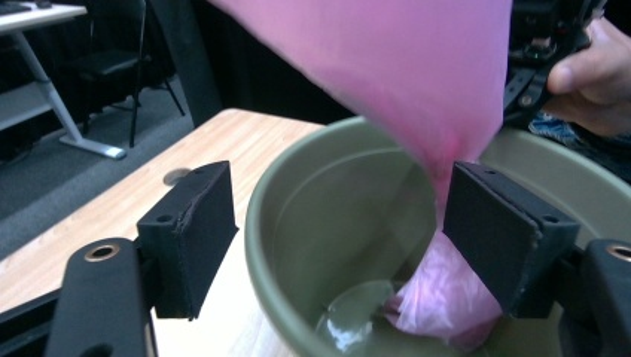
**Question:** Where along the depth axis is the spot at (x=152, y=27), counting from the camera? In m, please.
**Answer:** 1.987 m.

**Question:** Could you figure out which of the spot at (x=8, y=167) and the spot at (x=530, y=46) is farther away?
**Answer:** The spot at (x=8, y=167).

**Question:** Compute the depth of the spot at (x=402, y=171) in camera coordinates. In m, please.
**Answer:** 0.284 m.

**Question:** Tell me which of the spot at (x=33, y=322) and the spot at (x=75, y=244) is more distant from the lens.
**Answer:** The spot at (x=75, y=244).

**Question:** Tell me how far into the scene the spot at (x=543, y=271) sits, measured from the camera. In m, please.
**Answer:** 0.072 m.

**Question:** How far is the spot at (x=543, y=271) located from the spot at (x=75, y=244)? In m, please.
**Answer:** 0.520 m.

